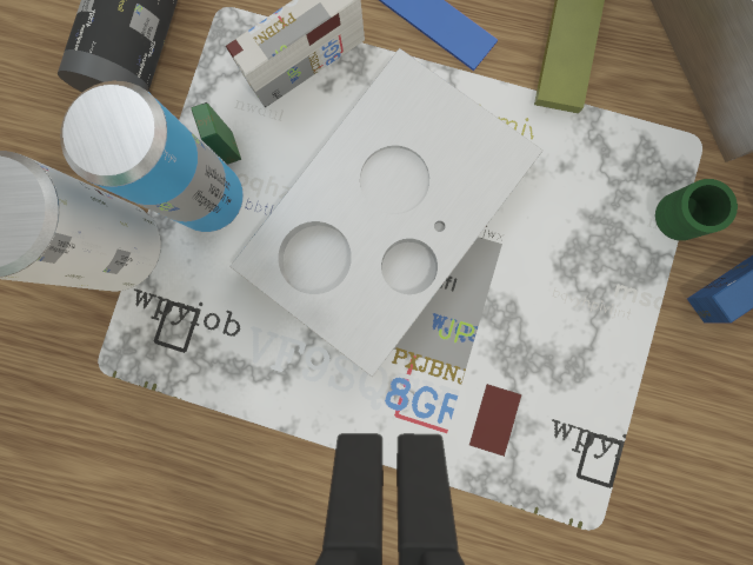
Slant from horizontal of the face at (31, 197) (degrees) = 0
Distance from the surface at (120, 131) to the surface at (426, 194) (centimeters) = 18.8
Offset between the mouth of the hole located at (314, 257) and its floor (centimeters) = 1.6
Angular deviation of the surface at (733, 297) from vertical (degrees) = 90
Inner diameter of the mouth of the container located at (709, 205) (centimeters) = 2.7
